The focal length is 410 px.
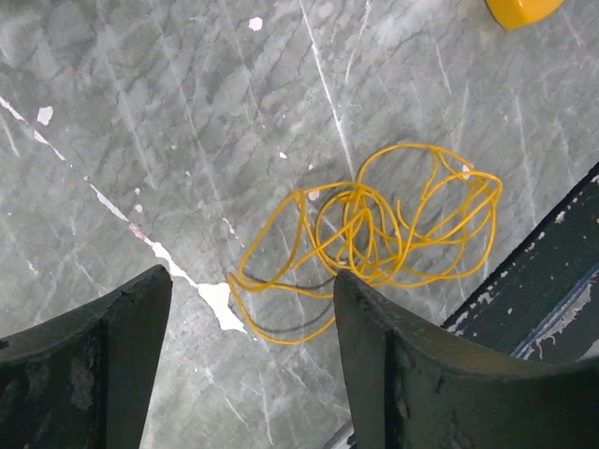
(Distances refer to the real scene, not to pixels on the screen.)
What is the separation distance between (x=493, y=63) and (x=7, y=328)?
12.44 inches

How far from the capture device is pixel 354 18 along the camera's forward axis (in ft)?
0.736

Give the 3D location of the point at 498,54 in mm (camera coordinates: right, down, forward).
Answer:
(124, -106, 262)

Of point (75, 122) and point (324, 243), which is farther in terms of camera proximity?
point (324, 243)

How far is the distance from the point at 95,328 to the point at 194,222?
13.1 centimetres

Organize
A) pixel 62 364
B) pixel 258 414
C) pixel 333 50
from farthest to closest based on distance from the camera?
pixel 258 414 → pixel 333 50 → pixel 62 364

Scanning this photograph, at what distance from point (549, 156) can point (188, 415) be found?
0.292m

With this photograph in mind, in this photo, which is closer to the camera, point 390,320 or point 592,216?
point 390,320

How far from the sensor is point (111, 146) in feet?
0.628

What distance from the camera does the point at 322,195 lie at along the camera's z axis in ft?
0.775

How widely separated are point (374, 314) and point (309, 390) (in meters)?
0.180

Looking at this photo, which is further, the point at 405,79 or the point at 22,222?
the point at 405,79

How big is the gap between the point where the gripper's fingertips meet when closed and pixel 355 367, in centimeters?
5.2

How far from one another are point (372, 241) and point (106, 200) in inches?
5.85

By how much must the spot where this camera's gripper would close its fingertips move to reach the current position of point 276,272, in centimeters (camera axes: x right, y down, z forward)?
(0.4, 1.0, 8.6)

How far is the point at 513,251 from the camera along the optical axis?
297 millimetres

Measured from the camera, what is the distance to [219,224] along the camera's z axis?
0.217m

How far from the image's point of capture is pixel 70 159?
0.610 ft

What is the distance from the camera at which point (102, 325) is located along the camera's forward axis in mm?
86

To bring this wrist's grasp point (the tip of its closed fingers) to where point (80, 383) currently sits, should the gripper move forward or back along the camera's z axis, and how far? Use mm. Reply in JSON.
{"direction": "back", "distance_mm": 73}

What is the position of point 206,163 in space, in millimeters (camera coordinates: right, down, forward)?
(-49, -32, 209)

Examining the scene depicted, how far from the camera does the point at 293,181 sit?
0.228 metres

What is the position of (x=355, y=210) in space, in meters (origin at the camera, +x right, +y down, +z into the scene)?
(0.032, -0.008, 0.243)

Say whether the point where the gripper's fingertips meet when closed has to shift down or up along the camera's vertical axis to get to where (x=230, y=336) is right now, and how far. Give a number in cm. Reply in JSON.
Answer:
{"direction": "down", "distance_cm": 4.6}

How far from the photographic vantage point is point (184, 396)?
0.228 meters

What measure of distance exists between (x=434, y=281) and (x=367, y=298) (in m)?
0.182

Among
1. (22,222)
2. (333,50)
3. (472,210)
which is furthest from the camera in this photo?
(472,210)
